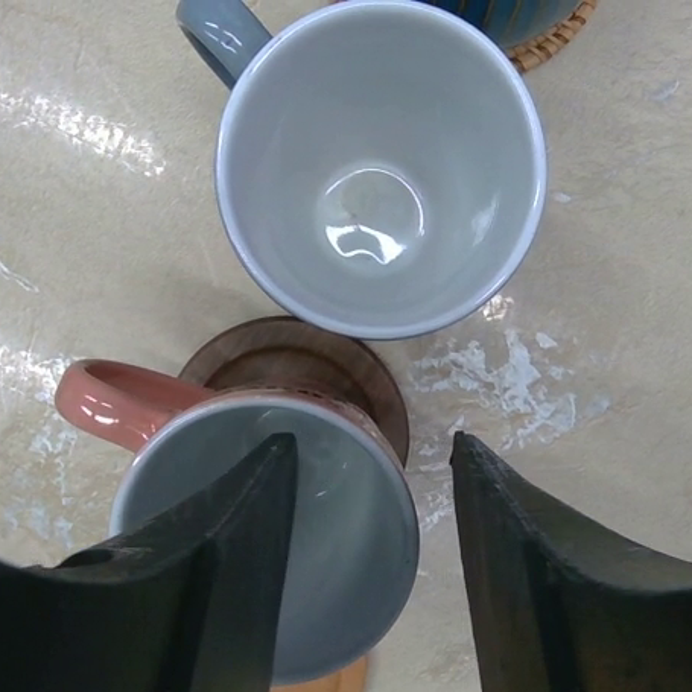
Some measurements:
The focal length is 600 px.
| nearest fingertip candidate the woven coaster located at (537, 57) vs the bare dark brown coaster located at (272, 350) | bare dark brown coaster |
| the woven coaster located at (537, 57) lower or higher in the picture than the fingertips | higher |
